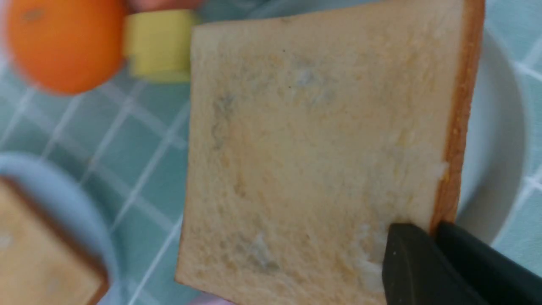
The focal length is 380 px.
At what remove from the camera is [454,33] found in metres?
0.100

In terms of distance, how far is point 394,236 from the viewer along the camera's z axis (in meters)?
0.107

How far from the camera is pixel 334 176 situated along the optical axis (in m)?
0.119

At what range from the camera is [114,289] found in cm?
25.7

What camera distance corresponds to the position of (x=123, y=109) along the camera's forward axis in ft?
0.906

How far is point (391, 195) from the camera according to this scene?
11.0cm

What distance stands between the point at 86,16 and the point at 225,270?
7.28 inches

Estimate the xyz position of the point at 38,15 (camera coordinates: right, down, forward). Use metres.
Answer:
(-0.139, -0.084, 0.228)

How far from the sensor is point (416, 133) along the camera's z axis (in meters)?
0.106

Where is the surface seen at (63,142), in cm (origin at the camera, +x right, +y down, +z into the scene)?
(-15.7, -1.1, 28.9)

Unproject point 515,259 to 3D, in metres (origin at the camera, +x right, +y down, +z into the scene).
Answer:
(0.129, 0.055, 0.205)

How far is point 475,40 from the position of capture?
10.2cm

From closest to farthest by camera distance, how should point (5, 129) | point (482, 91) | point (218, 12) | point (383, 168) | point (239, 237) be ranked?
point (383, 168), point (239, 237), point (482, 91), point (218, 12), point (5, 129)

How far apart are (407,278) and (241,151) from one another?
0.071m

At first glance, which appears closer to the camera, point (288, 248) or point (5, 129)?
point (288, 248)

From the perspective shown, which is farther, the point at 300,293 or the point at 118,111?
the point at 118,111

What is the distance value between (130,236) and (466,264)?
231mm

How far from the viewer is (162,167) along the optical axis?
265 millimetres

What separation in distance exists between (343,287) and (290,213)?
0.028 meters

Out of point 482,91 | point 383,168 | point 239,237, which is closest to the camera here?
point 383,168

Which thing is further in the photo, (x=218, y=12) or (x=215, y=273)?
(x=218, y=12)

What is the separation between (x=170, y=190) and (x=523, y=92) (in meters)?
0.222

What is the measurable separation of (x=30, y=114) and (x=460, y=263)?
0.317 m
